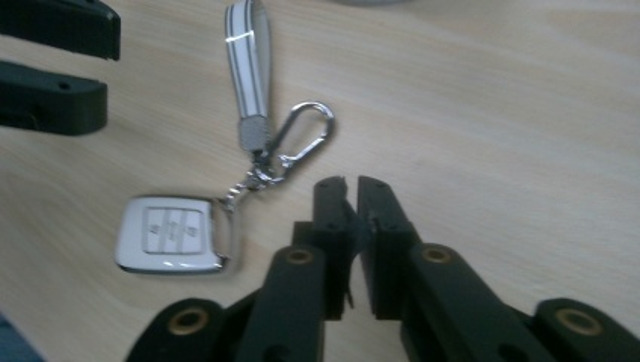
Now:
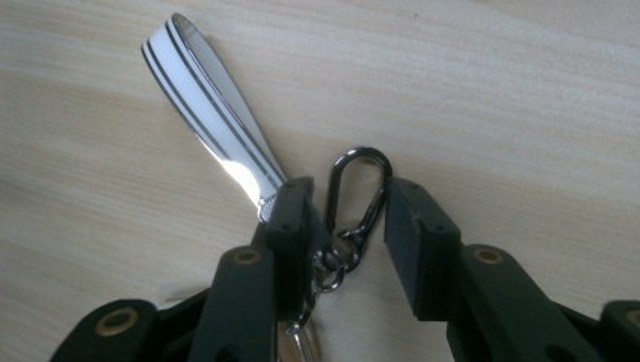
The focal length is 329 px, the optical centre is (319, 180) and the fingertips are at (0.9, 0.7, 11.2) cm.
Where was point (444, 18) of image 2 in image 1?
[400, 26]
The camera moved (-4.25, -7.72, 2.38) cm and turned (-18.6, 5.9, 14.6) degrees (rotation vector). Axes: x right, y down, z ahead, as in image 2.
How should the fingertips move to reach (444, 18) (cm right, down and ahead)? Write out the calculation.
Match in image 1: (400, 26)
Lens distortion: small
Without the rotation = (400, 26) rotated by (18.6, -5.9, -14.6) degrees = (314, -146)
Parallax in y = -146 − 18 = -164 px
Pixels from centre = -146 − 180 = -326 px
Depth = (focal length × move down − pixels from centre × move ahead) / parallax = (329 × (-7.72) − (-326) × 2.38) / (-164) = (-2539.88 − (-775.88)) / (-164) = -1764 / (-164) = 10.8 cm
Right of the camera = (x − centre x) × depth / focal length = (444 − 319) × 10.8 / 329 = 4.1 cm
Down from the camera = (y − centre y) × depth / focal length = (18 − 180) × 10.8 / 329 = -5.3 cm
From the fingertips = (right, down, depth) − fingertips = (4.1, -5.3, 10.8) − (0.9, 0.7, 11.2) = (3.2, -6.0, -0.4) cm
Between the fingers? no
